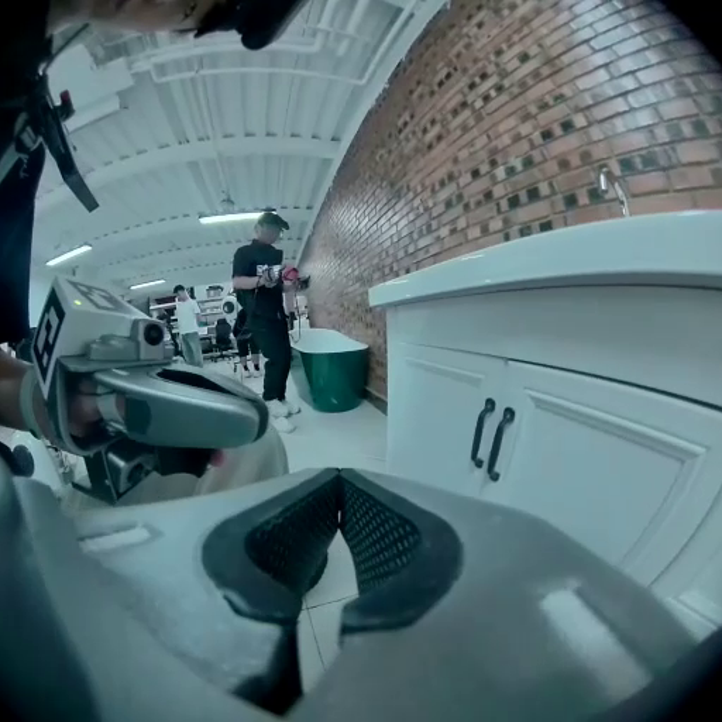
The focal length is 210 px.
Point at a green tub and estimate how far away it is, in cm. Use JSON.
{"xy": [330, 371], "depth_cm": 165.1}
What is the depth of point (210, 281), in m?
4.774
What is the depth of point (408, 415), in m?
0.511
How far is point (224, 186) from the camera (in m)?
2.429
